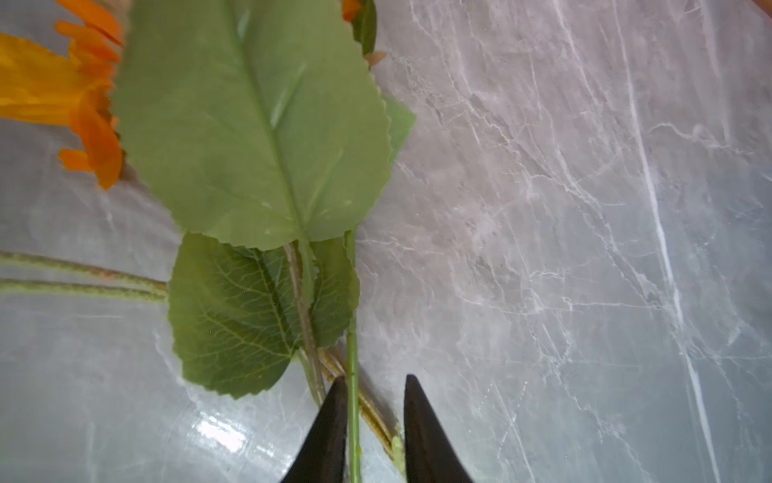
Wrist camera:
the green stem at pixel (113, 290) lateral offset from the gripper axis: 4.6 inches to the left.
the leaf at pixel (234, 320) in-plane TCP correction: 2.2 inches to the left / 0.4 inches up.
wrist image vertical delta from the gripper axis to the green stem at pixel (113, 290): 0.5 inches up.
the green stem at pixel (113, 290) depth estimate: 4.8 inches.
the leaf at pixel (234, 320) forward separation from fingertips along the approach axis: 0.9 inches.
